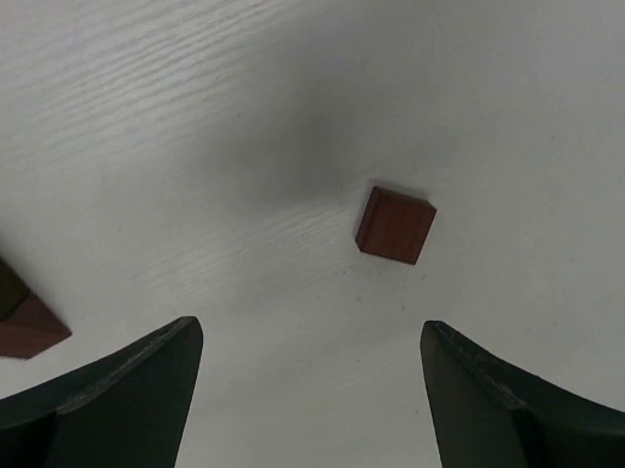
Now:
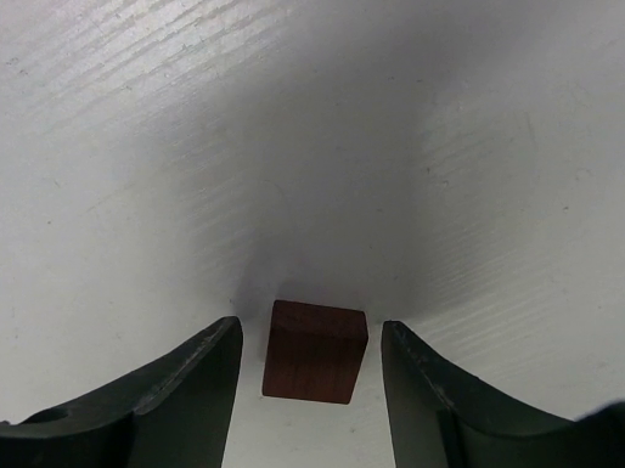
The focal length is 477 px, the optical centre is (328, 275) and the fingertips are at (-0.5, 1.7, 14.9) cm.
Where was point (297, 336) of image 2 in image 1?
[390, 201]
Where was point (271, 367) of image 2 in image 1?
[372, 227]
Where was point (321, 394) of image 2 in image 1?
[399, 252]
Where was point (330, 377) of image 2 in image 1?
[407, 240]
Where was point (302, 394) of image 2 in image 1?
[387, 251]
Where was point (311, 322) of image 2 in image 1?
[398, 197]
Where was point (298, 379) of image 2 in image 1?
[388, 237]
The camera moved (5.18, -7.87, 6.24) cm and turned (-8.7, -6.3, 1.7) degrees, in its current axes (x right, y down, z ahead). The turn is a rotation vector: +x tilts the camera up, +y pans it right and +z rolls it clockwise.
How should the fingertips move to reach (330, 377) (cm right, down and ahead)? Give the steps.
In image 1: (407, 240)
Lens distortion: small
With the camera's turn undone = (407, 240) rotated by (8.7, 6.3, -1.7) degrees = (463, 161)
Disparity in y = 161 − 377 = -216 px
Pixels from centre = 161 − 275 = -114 px
Depth = (focal length × move down − pixels from centre × move ahead) ÷ disparity = (477 × (-7.87) − (-114) × 6.24) ÷ (-216) = (-3753.99 − (-711.36)) ÷ (-216) = -3042.63 ÷ (-216) = 14.1 cm
Right of the camera = (x − centre x) × depth ÷ focal length = (330 − 328) × 14.1 ÷ 477 = 0.1 cm
Down from the camera = (y − centre y) × depth ÷ focal length = (377 − 275) × 14.1 ÷ 477 = 3.0 cm
From the fingertips = (right, down, depth) − fingertips = (0.1, 3.0, 14.1) − (-0.5, 1.7, 14.9) = (0.6, 1.3, -0.8) cm
If I closed now, would that point be between the fingertips? yes
